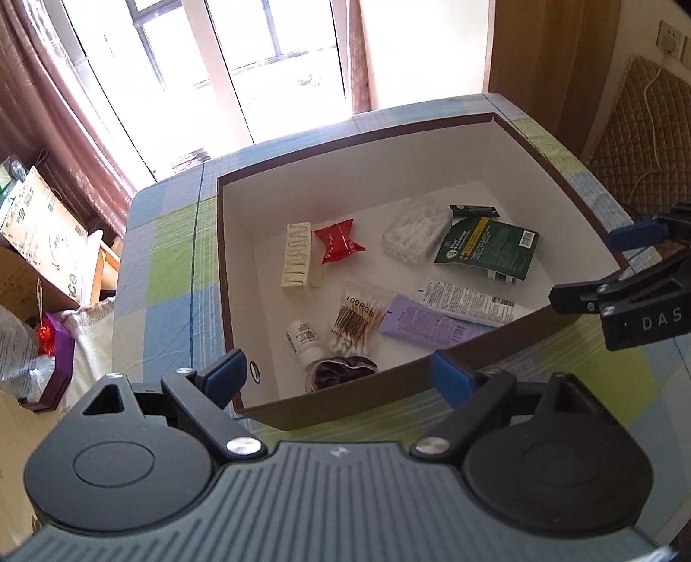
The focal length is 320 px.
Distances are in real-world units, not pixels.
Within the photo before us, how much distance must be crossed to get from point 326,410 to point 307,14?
65.75 inches

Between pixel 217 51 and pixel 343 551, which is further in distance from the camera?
pixel 217 51

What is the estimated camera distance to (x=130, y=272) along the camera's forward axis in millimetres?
419

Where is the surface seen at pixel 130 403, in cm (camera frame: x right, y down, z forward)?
(-5.8, 3.5, 7.1)

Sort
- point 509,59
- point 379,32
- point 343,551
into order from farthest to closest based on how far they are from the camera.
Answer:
point 379,32 > point 509,59 > point 343,551

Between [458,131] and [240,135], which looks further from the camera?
[240,135]

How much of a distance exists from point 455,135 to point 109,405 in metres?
0.403

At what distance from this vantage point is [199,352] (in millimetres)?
339

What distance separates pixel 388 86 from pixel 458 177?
2.981 ft

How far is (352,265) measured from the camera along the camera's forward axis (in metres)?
0.374

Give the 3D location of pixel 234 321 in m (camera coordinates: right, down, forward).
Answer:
(-0.082, 0.036, 0.244)

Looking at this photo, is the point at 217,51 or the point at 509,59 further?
the point at 217,51

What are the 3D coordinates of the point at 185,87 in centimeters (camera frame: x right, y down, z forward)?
(-78.4, -96.3, 130.5)

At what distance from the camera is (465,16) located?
495 millimetres

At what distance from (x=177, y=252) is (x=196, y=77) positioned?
138.3 centimetres

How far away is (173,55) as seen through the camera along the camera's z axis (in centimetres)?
114.0

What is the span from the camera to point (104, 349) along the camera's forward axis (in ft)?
2.180

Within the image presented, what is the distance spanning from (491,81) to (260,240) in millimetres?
595

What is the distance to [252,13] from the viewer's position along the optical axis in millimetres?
1083

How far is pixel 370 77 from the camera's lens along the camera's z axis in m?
1.211

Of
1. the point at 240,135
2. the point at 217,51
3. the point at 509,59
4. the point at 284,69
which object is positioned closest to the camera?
the point at 509,59

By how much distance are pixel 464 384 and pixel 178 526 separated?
0.323ft

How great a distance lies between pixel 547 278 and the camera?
1.076 ft
